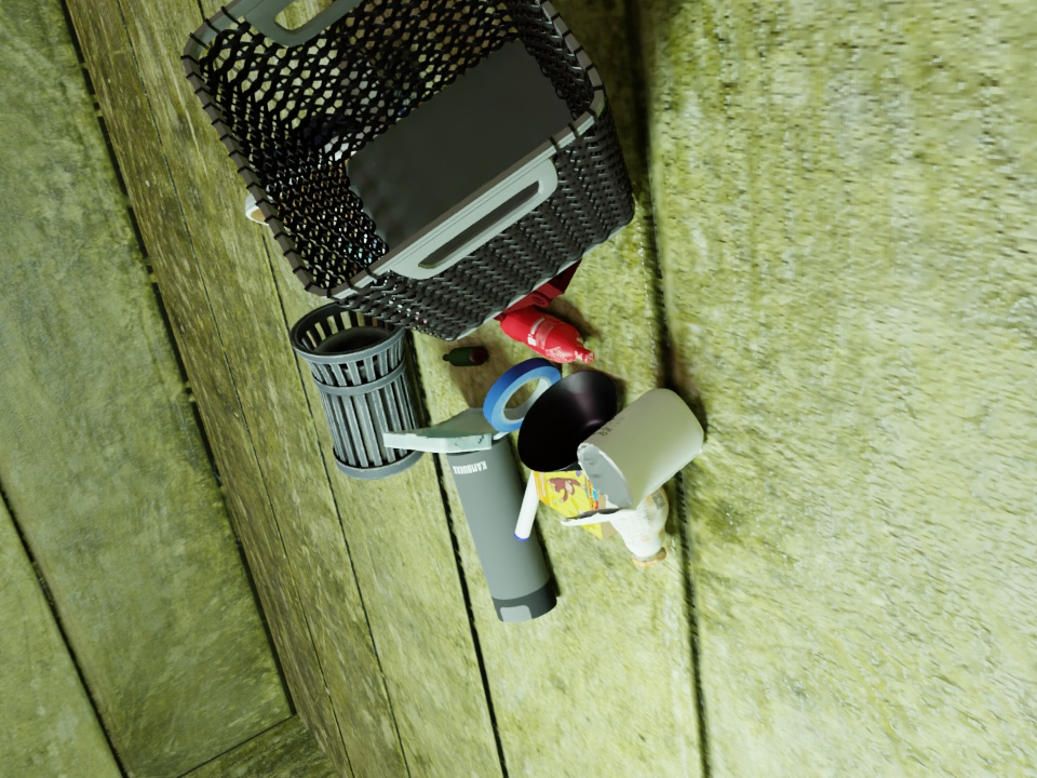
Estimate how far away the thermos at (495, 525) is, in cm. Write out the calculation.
Edges: (478, 450), (530, 619)
Real size across the view ~ 22.9 cm
Size in the image = sqrt((530 - 478)**2 + (619 - 450)**2) = 177 px
Focal length ~ 990 px
Distance = focal length * real size / size in the image = 990 * 22.9 / 177 = 128.1 cm
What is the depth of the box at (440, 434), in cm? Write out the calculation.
Edges: (391, 447), (506, 433)
Real size across the view ~ 14.3 cm
Size in the image = sqrt((506 - 391)**2 + (447 - 433)**2) = 116 px
Distance = focal length * real size / size in the image = 990 * 14.3 / 116 = 122.0 cm
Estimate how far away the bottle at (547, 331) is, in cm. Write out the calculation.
Edges: (506, 314), (592, 361)
Real size across the view ~ 10.4 cm
Size in the image = sqrt((592 - 506)**2 + (361 - 314)**2) = 98 px
Distance = focal length * real size / size in the image = 990 * 10.4 / 98 = 105.1 cm
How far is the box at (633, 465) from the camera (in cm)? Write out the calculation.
Edges: (563, 523), (694, 413)
Real size across the view ~ 15.6 cm
Size in the image = sqrt((694 - 563)**2 + (523 - 413)**2) = 171 px
Distance = focal length * real size / size in the image = 990 * 15.6 / 171 = 90.3 cm
